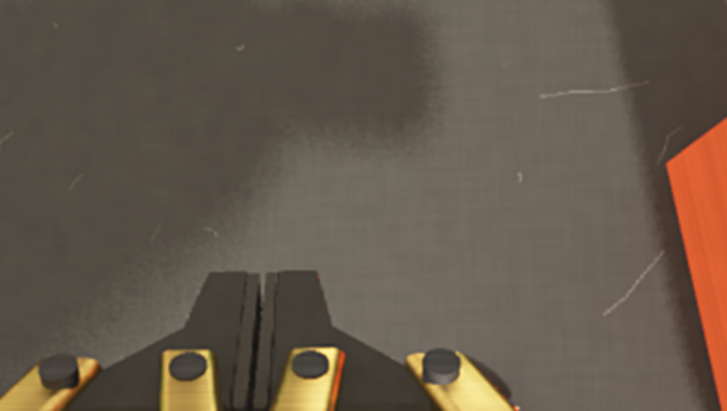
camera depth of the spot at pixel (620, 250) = 9.5 in
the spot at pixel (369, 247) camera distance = 9.8 in
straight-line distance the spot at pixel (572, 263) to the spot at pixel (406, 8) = 3.5 in
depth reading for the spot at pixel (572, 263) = 9.5 in
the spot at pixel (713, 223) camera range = 8.2 in
